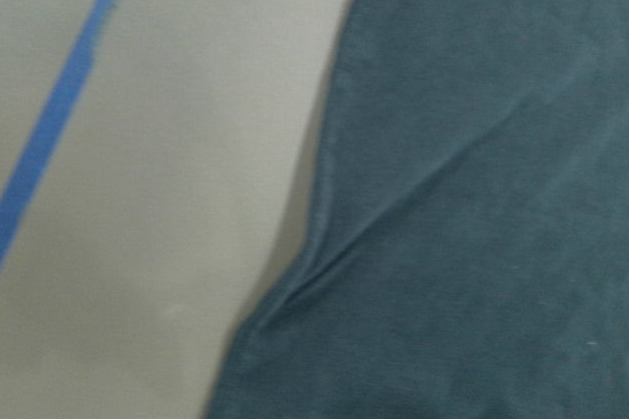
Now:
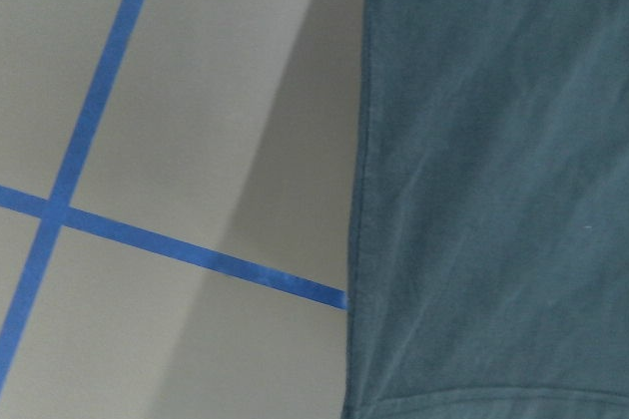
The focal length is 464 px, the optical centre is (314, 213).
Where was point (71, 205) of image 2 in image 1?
out of view
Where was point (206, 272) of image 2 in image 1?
out of view
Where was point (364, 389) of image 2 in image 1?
out of view
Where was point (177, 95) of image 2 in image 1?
[89, 287]
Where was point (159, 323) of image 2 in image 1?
out of view
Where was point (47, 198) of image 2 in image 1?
out of view
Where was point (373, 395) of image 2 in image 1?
out of view
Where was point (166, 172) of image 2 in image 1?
[65, 400]
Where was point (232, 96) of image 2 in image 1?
[168, 284]
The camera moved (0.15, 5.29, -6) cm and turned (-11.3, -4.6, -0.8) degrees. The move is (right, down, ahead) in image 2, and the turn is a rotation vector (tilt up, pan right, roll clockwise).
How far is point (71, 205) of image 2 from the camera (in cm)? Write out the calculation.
Match in image 1: out of view, so can't triangulate
Depth ≈ 23.4 cm
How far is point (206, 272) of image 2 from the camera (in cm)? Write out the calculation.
Match in image 1: out of view, so can't triangulate
Depth ≈ 24.6 cm
